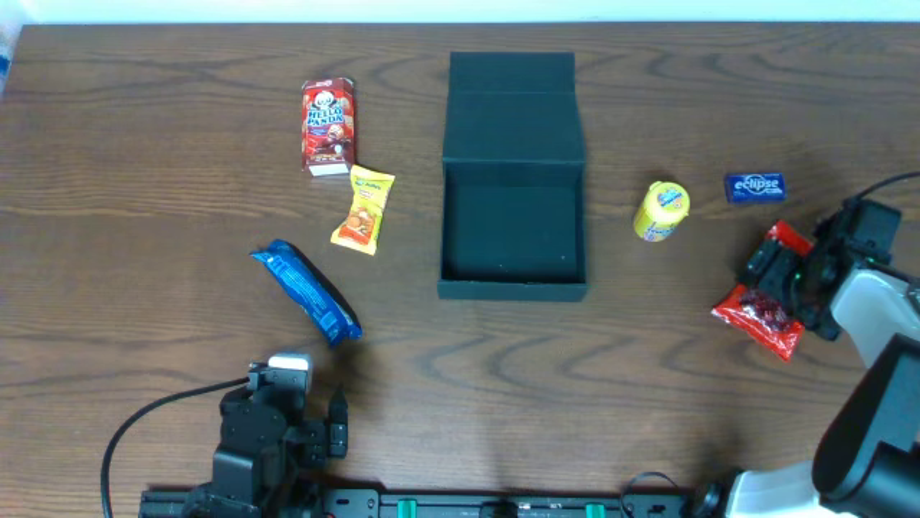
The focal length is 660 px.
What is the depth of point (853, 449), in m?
0.448
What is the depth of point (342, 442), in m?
0.727
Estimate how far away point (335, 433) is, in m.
0.721
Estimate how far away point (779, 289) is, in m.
0.813
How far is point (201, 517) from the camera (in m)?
0.591
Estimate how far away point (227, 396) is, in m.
0.712
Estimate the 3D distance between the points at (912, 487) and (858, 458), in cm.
3.7
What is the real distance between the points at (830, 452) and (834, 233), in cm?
33.1
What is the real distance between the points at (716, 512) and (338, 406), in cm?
41.6
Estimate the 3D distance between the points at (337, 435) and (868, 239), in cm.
60.4
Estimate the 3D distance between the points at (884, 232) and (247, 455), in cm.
66.6
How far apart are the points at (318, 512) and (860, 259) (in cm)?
62.4
